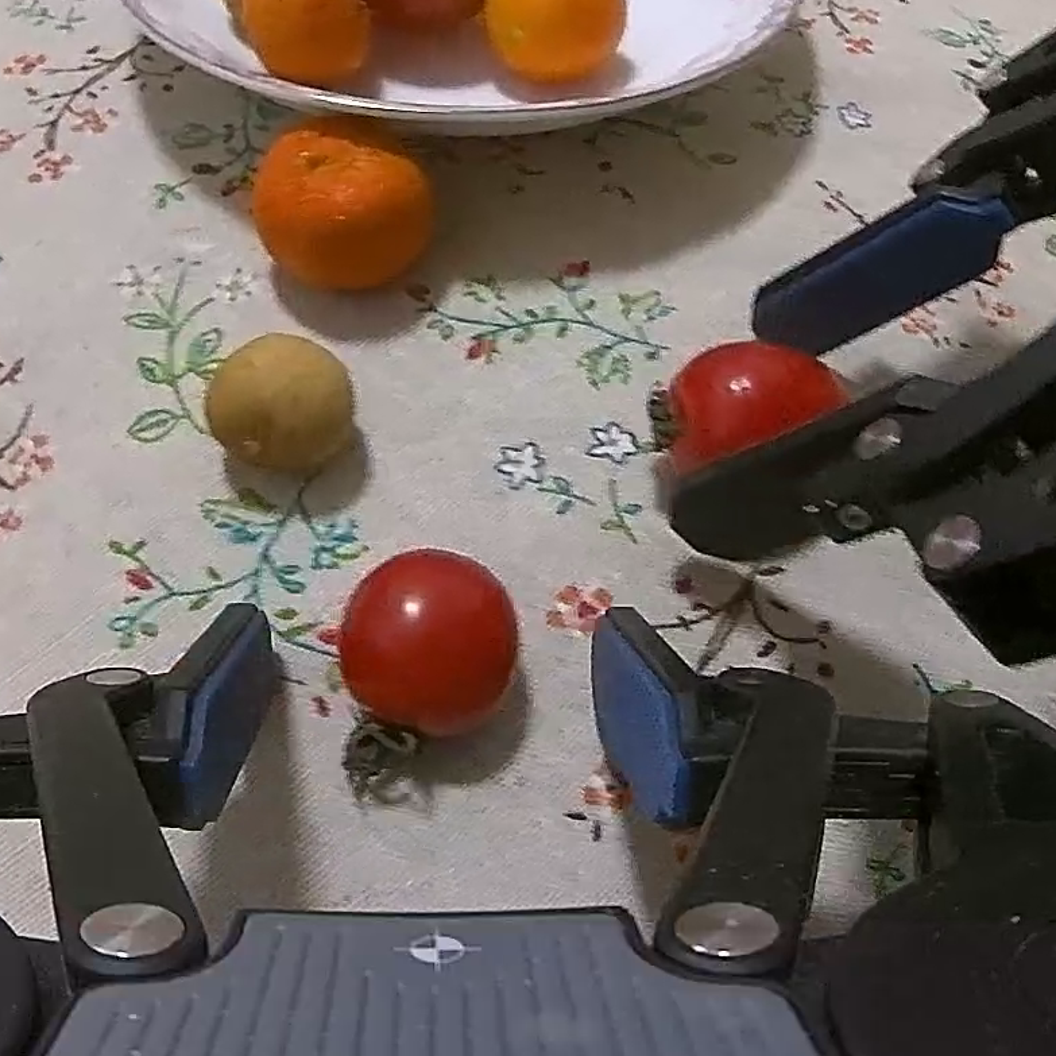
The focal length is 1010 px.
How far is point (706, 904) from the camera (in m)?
0.061
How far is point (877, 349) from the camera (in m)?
0.205
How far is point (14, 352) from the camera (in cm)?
19.9
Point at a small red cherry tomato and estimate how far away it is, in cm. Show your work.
Location: (426, 629)
Opposite edges: (403, 727), (456, 554)
Span in the image = sqrt((456 - 403)^2 + (727 - 554)^2) = 181 px
Real span: about 2.8 cm
Distance = focal length * real span / span in the image = 1010 * 2.8 / 181 = 15.6 cm
